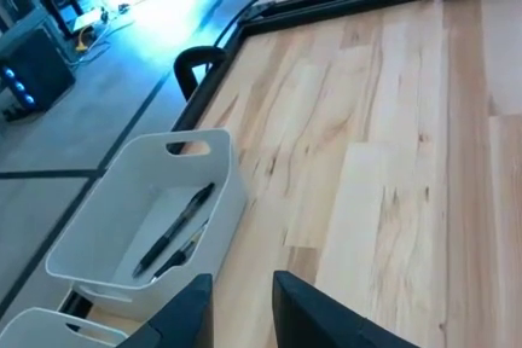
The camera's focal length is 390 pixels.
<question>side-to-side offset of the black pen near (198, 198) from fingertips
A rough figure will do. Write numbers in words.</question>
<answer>left: eighteen millimetres</answer>
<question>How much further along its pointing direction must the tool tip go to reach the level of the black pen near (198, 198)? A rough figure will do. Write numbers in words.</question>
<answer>three hundred forty-four millimetres</answer>
